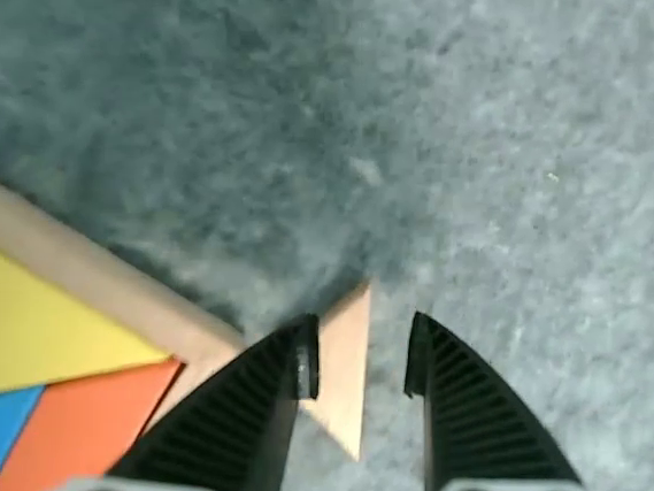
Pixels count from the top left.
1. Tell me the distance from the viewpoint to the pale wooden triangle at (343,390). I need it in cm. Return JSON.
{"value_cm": 13.4}
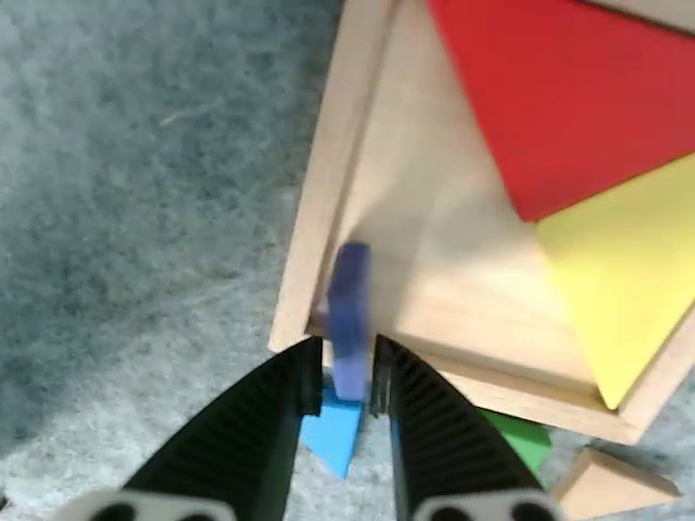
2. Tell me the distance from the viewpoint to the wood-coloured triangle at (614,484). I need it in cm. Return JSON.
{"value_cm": 16.7}
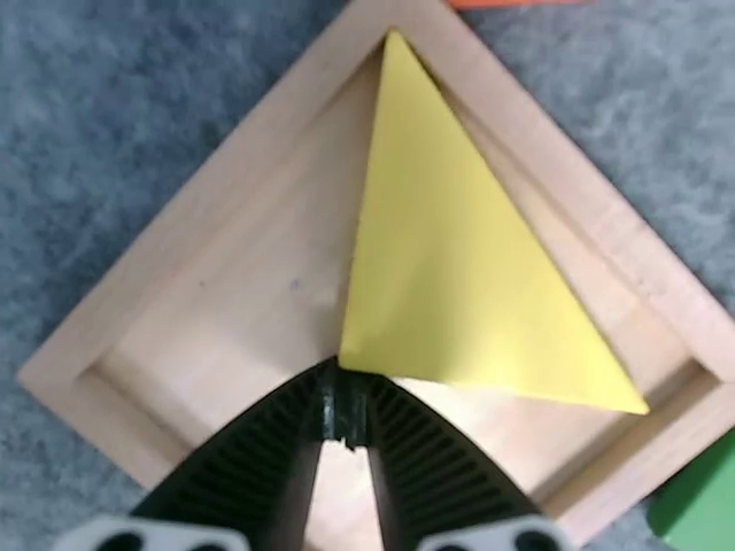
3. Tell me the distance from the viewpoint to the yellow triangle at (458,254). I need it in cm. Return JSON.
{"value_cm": 10.8}
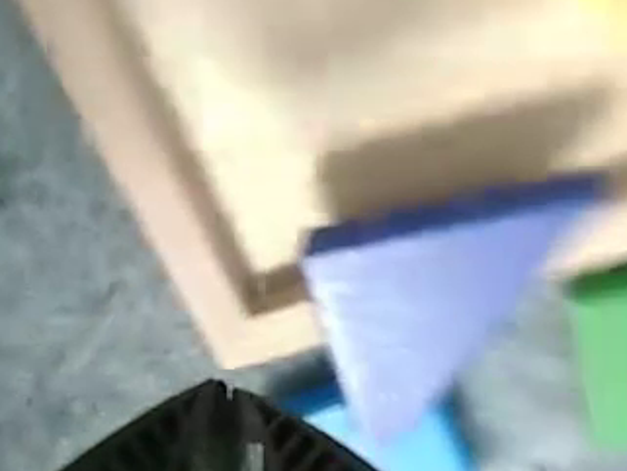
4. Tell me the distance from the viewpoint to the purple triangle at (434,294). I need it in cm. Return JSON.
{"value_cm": 14.2}
